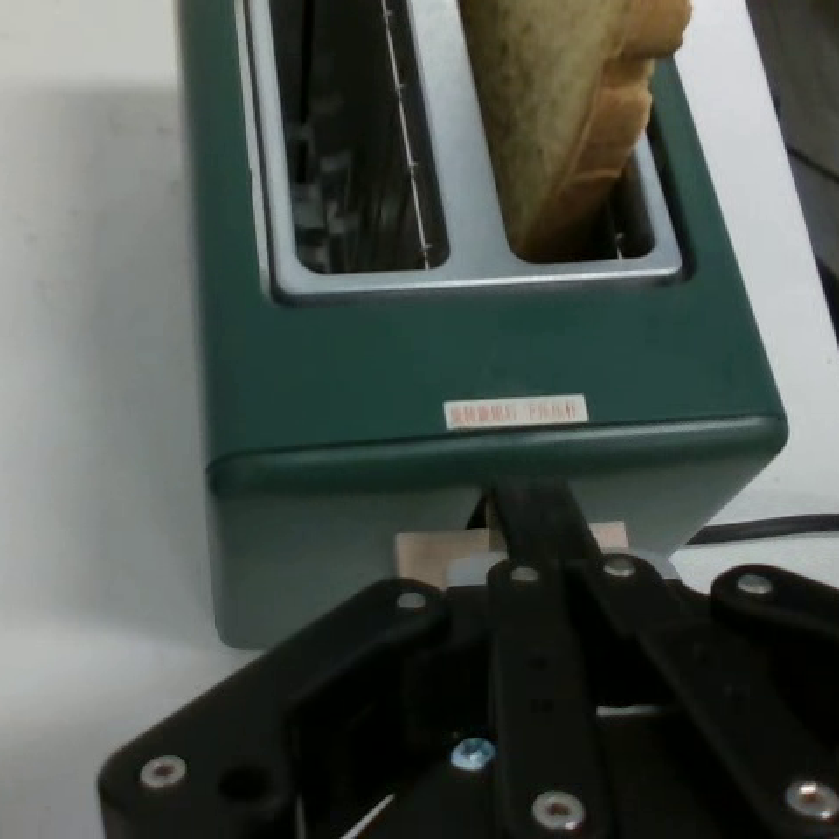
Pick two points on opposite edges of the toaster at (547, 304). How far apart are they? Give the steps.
Physical span ≈ 12.1 cm
Edges: (199, 325), (746, 293)
Span in pixels = √((746 − 199)² + (325 − 293)²) = 548 px
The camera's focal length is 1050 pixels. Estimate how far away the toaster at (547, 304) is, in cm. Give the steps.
Distance from the camera = focal length × physical span ÷ span in pixels = 1050 × 12.1 ÷ 548 = 23.2 cm
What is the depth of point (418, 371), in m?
0.219
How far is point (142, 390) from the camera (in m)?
0.387
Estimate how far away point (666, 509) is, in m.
0.253
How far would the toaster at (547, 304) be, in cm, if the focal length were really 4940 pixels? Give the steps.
Distance from the camera = focal length × physical span ÷ span in pixels = 4940 × 12.1 ÷ 548 = 109.1 cm
